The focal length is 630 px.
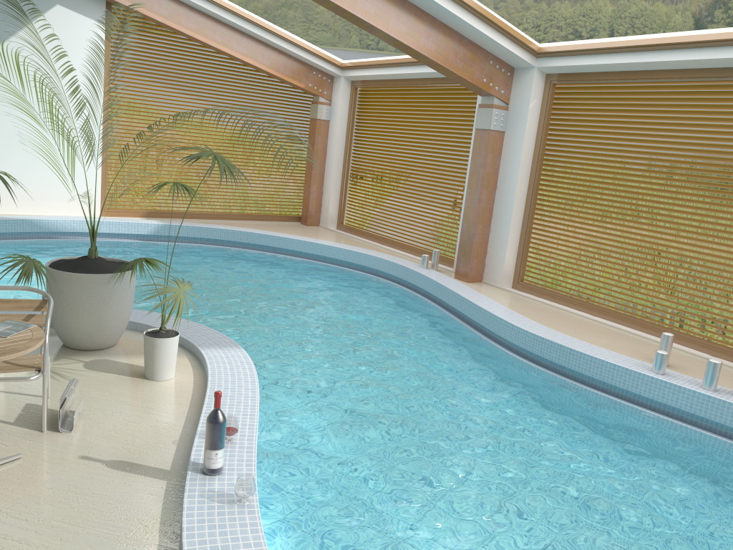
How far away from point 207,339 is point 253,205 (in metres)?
13.8

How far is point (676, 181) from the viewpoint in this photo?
24.4ft

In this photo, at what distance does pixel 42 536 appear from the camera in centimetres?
275

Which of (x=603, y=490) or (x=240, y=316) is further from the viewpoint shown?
(x=240, y=316)

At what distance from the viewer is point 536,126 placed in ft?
28.7

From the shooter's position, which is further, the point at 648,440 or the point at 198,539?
the point at 648,440

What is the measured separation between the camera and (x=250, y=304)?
779cm

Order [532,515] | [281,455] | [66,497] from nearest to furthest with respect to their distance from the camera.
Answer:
[66,497] < [532,515] < [281,455]

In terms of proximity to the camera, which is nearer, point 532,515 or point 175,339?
point 532,515

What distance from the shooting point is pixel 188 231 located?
1114cm

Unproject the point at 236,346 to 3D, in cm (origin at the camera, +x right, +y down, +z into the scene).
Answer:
(-106, 58, 520)

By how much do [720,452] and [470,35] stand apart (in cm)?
562

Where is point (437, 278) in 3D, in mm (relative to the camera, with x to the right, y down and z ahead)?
(1003, 45, 8944)

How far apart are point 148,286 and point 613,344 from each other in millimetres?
5591

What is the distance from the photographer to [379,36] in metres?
7.79

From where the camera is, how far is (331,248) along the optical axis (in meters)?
10.7

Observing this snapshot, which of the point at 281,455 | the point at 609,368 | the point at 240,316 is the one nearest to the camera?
the point at 281,455

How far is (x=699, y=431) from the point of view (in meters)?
5.40

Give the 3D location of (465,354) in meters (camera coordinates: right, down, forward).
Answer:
(1.06, 0.85, 6.76)

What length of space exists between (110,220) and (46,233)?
1.00m

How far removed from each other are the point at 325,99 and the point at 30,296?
750 cm

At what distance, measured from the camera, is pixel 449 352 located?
6.77 m

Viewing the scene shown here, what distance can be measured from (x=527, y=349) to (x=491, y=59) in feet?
13.5
